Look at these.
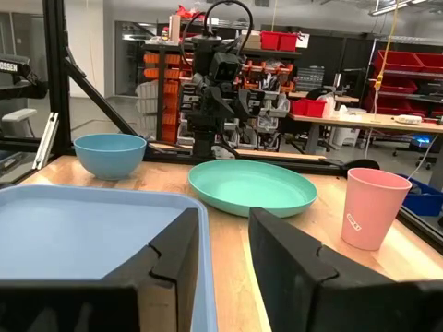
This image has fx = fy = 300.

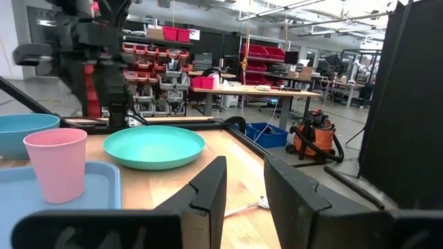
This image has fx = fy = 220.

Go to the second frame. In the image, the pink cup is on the left.
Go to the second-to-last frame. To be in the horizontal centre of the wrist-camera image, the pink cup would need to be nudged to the left.
